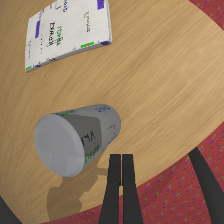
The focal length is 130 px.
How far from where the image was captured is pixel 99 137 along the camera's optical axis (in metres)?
0.136

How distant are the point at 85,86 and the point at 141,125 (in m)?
0.116

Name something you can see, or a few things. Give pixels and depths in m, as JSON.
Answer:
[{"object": "book", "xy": [66, 31], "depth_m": 0.214}, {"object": "can", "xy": [75, 137], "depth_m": 0.105}]

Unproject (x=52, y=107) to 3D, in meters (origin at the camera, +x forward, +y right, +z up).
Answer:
(0.265, -0.128, 0.009)

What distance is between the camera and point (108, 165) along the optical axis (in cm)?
23.8

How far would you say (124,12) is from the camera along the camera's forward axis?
0.616 feet

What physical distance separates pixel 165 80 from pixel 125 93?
6.7 centimetres

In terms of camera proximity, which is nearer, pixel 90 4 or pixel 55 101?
pixel 90 4

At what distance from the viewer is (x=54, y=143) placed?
11.3 centimetres

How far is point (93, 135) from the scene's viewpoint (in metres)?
0.126

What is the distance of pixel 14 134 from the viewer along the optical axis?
0.342 metres

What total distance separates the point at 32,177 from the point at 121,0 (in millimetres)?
524

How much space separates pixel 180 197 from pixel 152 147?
1.383 meters

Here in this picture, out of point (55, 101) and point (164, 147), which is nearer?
point (164, 147)

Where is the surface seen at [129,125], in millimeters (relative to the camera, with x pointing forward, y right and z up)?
(213, 28, -21)

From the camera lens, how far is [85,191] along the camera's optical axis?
0.886ft

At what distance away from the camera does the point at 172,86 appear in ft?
0.597

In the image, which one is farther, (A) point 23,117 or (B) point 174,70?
(A) point 23,117
